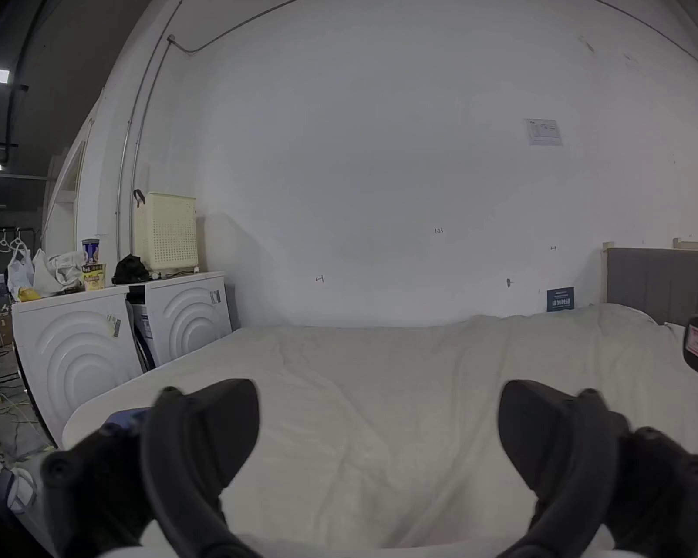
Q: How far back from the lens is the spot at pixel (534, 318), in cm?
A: About 93.2 centimetres.
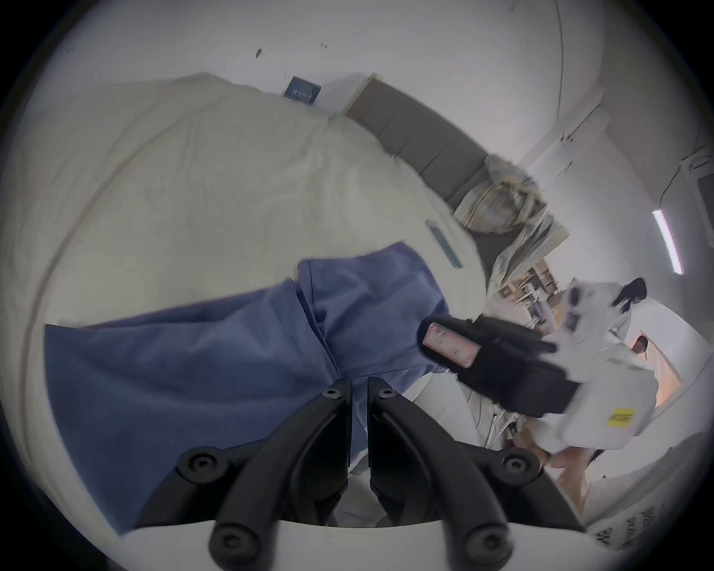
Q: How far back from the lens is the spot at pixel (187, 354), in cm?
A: About 11.2 centimetres.
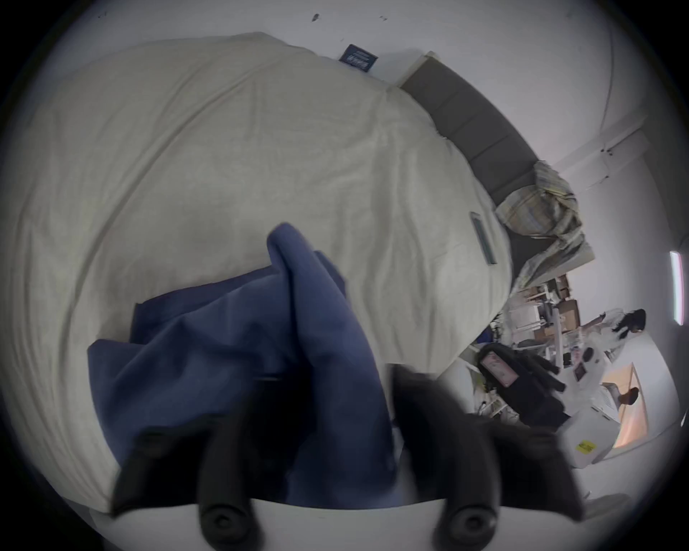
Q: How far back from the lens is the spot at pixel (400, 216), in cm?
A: About 29.7 centimetres.
